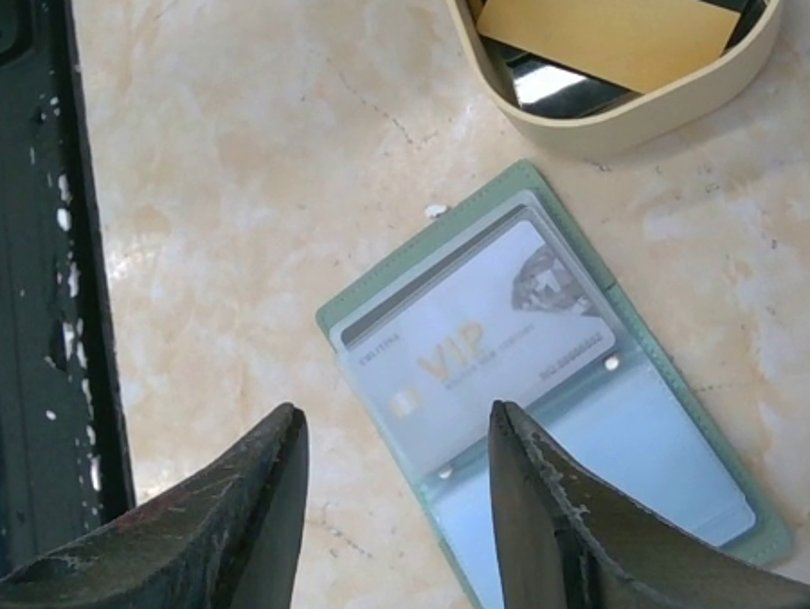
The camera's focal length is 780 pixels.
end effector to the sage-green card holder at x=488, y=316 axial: 9.7 centimetres
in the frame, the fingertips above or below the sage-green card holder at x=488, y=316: below
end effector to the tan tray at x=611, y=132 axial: 12.7 centimetres
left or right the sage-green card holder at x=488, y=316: right
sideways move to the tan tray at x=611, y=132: right 6.7 centimetres
